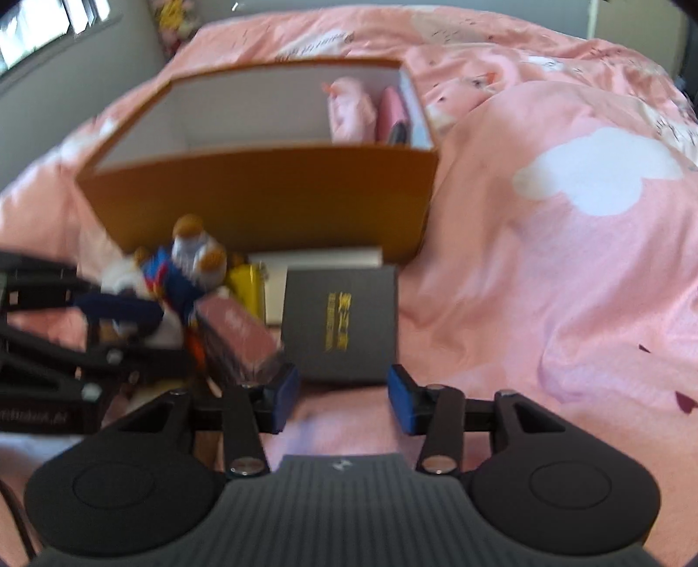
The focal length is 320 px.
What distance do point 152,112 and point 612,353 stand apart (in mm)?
479

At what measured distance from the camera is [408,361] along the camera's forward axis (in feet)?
0.711

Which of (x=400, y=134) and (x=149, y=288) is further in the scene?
(x=400, y=134)

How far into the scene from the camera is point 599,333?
5.99 inches

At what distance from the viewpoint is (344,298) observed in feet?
0.606

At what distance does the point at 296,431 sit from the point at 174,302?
116 millimetres

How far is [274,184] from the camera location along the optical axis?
8.35 inches

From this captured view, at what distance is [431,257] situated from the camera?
25.4 cm

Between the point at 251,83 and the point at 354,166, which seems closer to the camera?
the point at 354,166

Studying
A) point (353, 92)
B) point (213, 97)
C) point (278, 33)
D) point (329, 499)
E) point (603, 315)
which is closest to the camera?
point (329, 499)

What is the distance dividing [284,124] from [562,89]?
0.367 meters

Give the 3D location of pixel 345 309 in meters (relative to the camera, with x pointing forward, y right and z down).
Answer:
(0.182, 0.000, 0.010)

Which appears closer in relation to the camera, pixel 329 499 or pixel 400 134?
pixel 329 499

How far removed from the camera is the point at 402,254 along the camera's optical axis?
26.5 centimetres

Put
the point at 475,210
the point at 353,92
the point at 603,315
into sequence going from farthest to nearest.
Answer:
1. the point at 353,92
2. the point at 475,210
3. the point at 603,315

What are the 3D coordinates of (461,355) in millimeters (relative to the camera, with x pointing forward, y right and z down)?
(220, 83, 45)

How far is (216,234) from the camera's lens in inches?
9.98

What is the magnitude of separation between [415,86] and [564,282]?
0.211 m

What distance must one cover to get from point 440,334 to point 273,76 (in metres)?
0.342

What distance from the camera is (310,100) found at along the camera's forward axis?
0.349m

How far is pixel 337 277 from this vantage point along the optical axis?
19.0cm

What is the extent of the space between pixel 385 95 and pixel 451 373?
300mm

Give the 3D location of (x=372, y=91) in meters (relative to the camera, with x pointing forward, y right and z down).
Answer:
(0.334, 0.032, -0.240)
